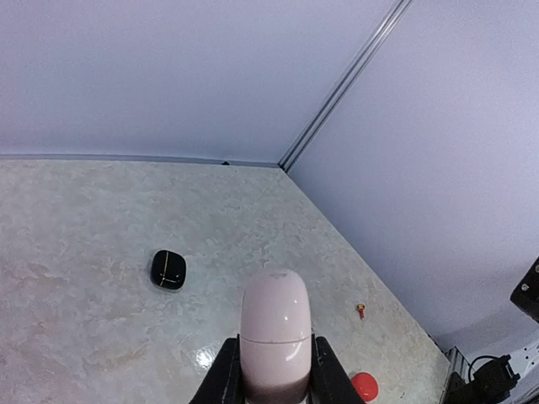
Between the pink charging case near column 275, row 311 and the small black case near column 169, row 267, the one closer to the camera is the pink charging case.
